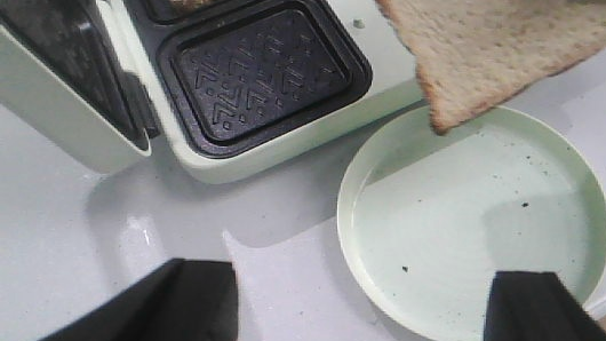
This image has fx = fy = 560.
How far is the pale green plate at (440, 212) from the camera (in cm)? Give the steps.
True size: about 18.3 cm
Edges: (352, 270), (588, 165)
Apparent size = sqrt((588 - 352)^2 + (270 - 165)^2) = 258 px
Depth = focal length * true size / apparent size = 560 * 18.3 / 258 = 39.7 cm
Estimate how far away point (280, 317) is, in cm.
37.5
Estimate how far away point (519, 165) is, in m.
0.421
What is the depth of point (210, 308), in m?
0.097
